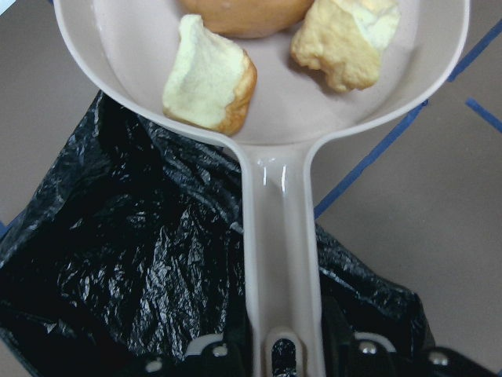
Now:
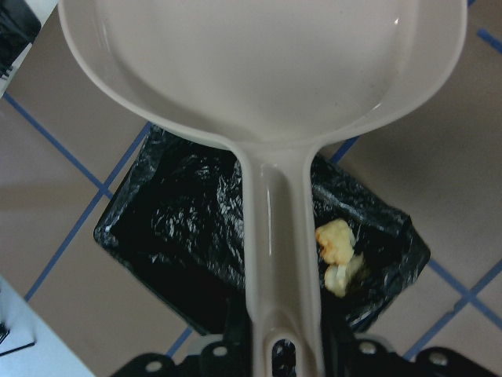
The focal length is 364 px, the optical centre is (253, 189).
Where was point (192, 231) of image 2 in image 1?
[114, 295]
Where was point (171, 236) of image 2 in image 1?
[84, 300]
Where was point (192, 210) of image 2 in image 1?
[118, 268]
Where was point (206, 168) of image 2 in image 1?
[142, 214]
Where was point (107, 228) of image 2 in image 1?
out of view
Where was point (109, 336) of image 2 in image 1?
out of view
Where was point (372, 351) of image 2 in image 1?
on the gripper
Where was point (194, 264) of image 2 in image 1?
[108, 342]
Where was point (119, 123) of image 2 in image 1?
[44, 152]
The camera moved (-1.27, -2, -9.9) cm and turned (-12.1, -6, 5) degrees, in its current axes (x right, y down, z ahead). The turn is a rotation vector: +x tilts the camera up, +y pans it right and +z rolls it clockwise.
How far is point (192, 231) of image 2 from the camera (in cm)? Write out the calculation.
Same point in image 1: (114, 295)
Lens distortion: small
Corrected for the turn = (114, 295) rotated by (12.1, 6, -5) degrees = (166, 222)
Disparity in x = 166 - 192 = -26 px
Pixels from centre = 166 - 253 = -87 px
Depth = (focal length * move right - pixels from centre * move ahead) / disparity = (364 * (-1.27) - (-87) * (-9.9)) / (-26) = (-462.28 - 861.3) / (-26) = -1323.58 / (-26) = 50.9 cm
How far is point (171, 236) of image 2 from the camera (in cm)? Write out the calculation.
Same point in image 1: (84, 300)
Lens distortion: small
Corrected for the turn = (84, 300) rotated by (12.1, 6, -5) degrees = (141, 229)
Disparity in x = 141 - 171 = -30 px
Pixels from centre = 141 - 253 = -112 px
Depth = (focal length * move right - pixels from centre * move ahead) / disparity = (364 * (-1.27) - (-112) * (-9.9)) / (-30) = (-462.28 - 1108.8) / (-30) = -1571.08 / (-30) = 52.4 cm
